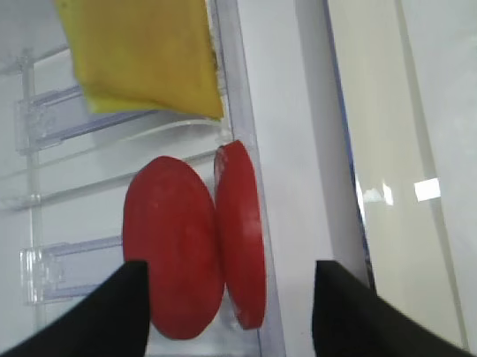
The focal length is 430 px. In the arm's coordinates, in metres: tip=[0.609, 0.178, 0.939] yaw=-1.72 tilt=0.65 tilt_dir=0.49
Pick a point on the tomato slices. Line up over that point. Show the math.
Tomato slices: pixel (193, 247)
Spot straight below the gripper: (319, 270)
Error right in the picture ~ -0.052 m
Error up in the picture ~ 0.011 m
Picture right, in the arm's axes = (cos(yaw), sin(yaw)) = (cos(-1.72), sin(-1.72)) = (-0.149, -0.989)
Picture up, in the arm's axes = (-sin(yaw), cos(yaw)) = (0.989, -0.149)
Move = error right * picture right + error up * picture up = -0.052 * (-0.149, -0.989) + 0.011 * (0.989, -0.149) = (0.019, 0.050) m
Goal = tip + move = (0.609, 0.178) + (0.019, 0.050) = (0.628, 0.228) m
Length of the move = sqrt(0.019**2 + 0.050**2) = 0.053 m
Lined up to begin with (within 0.02 m)? 0.053 >= 0.02, so no
